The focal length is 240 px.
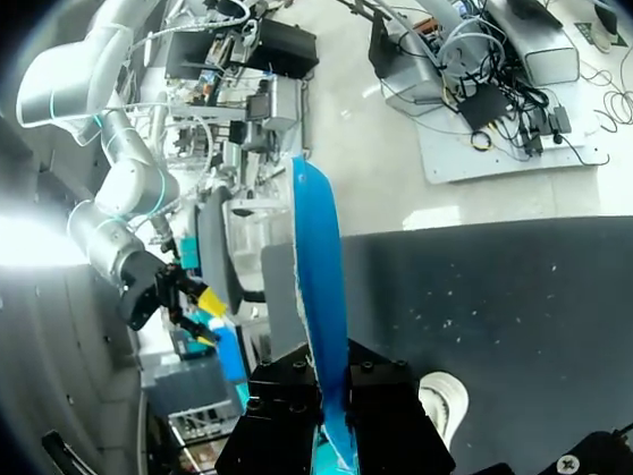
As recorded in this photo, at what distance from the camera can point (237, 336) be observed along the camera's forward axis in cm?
125.5

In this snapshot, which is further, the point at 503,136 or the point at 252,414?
the point at 503,136

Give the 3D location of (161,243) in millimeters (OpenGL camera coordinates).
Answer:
(-929, -14, -1221)

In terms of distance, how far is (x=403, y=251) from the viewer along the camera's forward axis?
29.3 centimetres

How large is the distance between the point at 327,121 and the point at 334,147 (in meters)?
0.230

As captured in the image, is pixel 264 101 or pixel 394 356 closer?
pixel 394 356

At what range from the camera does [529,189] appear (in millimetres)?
607

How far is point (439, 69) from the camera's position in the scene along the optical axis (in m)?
0.573

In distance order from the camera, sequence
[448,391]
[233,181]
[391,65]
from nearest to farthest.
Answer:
[448,391] < [391,65] < [233,181]

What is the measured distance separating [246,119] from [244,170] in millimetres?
1450

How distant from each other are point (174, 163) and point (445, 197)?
11.357ft

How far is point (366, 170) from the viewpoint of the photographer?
130.1cm

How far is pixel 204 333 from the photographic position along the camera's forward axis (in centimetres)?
34.1

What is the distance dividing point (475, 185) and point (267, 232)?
198.6 centimetres

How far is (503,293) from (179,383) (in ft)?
6.255

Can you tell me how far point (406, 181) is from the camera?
3.576ft

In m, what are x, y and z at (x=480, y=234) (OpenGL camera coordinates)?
(0.169, 0.007, -0.207)

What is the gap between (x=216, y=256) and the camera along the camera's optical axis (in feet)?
4.484

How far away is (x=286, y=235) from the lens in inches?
82.33

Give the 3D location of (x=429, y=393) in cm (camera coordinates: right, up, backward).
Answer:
(12.7, -17.7, -20.7)

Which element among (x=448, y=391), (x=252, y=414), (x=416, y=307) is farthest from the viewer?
(x=416, y=307)

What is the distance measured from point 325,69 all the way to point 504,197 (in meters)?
1.582
